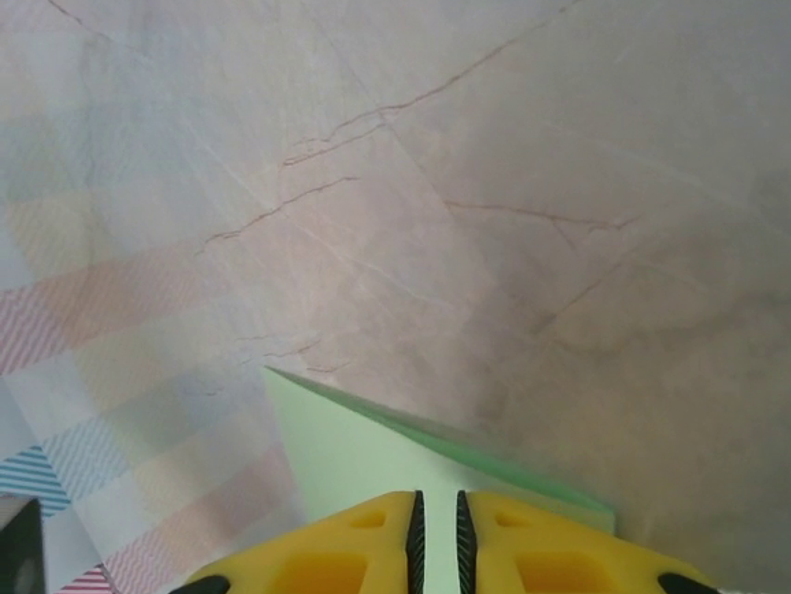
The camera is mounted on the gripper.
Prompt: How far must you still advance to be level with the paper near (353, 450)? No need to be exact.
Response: 3 cm

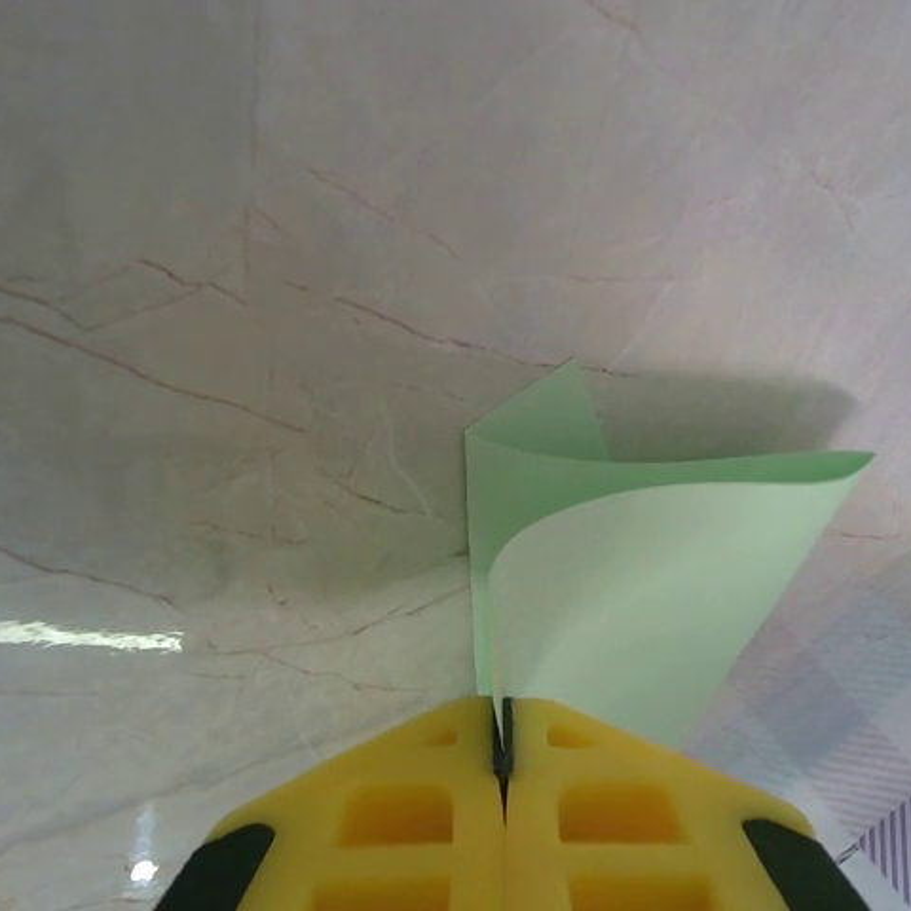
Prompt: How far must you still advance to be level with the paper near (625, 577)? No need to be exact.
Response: 4 cm

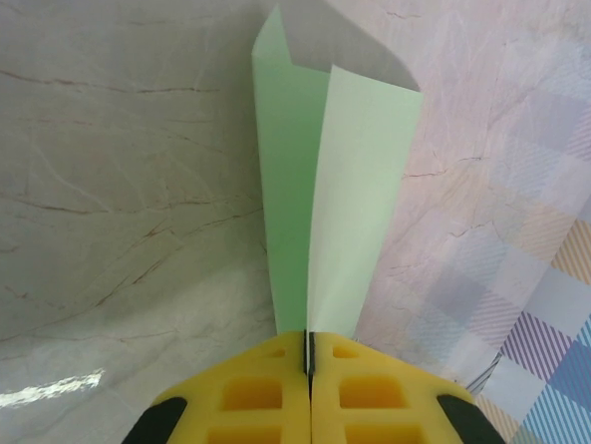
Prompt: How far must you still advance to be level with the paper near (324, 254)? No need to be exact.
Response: 4 cm

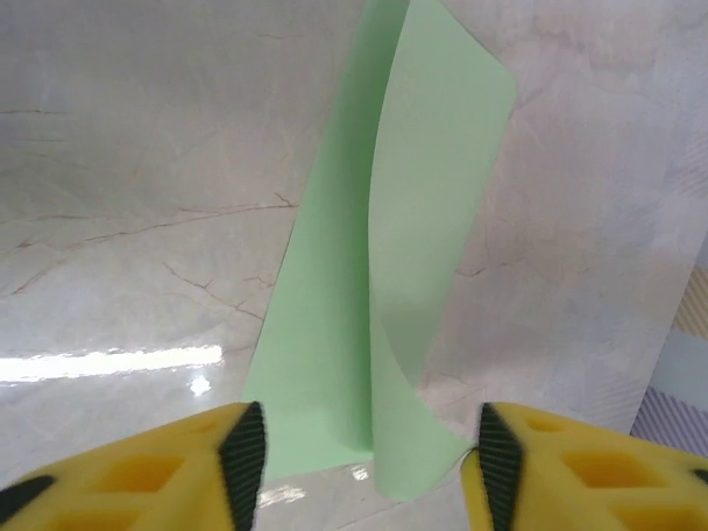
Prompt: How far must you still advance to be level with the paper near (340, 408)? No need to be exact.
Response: 9 cm

